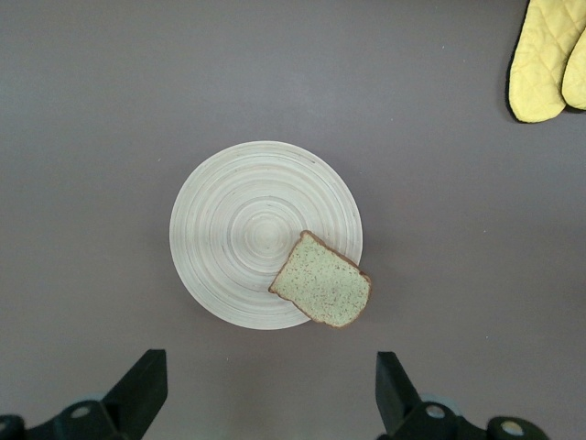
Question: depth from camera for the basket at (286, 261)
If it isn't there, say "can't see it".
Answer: can't see it

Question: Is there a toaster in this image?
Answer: no

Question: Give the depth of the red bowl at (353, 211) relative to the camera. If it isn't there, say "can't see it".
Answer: can't see it

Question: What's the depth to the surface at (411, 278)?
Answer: 60.2 cm

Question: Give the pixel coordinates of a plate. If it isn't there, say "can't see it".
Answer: (247, 230)

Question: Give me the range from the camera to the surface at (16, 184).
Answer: 56.8 cm

